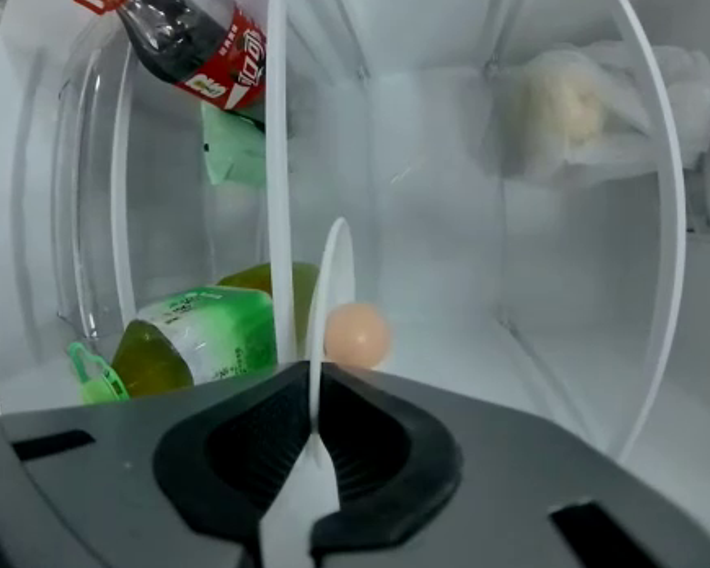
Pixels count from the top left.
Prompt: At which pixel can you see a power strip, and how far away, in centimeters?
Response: not in the image

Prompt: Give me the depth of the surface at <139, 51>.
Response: about 10.5 cm

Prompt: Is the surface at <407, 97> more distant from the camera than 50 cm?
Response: no

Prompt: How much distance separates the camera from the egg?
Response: about 14.5 cm

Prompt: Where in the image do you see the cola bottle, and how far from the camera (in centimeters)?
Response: <190, 36>, 11.4 cm

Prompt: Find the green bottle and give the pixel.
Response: <186, 337>

